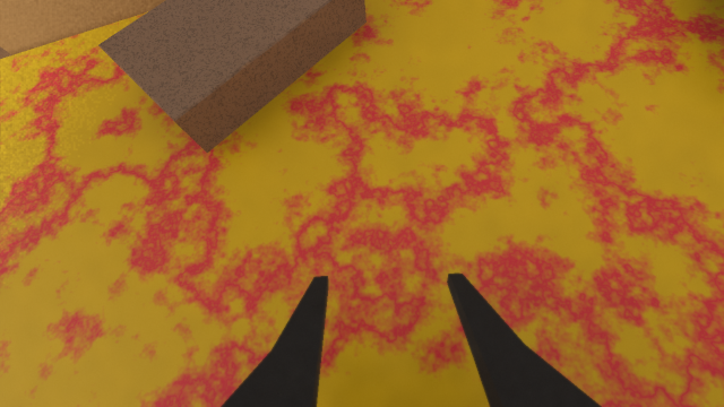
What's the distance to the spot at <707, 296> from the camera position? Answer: The camera is 12.9 centimetres from the spot at <707, 296>.
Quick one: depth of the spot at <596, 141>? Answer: It's 16.1 centimetres away.
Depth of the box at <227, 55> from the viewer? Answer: Close to 16.3 centimetres.
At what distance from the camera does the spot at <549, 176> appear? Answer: Close to 15.5 centimetres.
